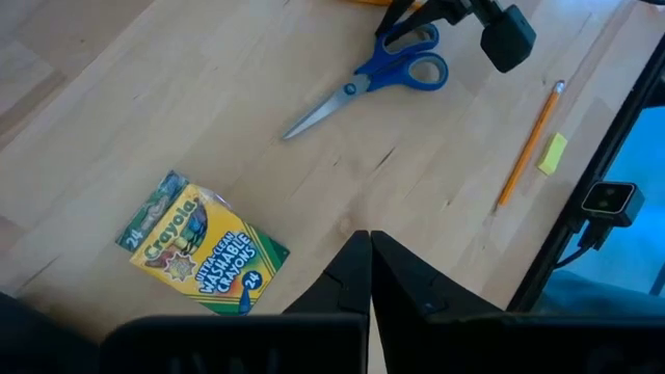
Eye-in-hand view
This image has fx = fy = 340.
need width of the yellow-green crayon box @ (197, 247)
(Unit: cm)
Around 7.0 cm.
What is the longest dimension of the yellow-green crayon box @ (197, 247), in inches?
Around 4.7 in.
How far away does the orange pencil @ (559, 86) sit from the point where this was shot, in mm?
Around 407 mm.
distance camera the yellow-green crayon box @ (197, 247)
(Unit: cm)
Around 25.1 cm.
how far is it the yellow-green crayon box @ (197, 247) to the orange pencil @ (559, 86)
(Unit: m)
Around 0.441 m.
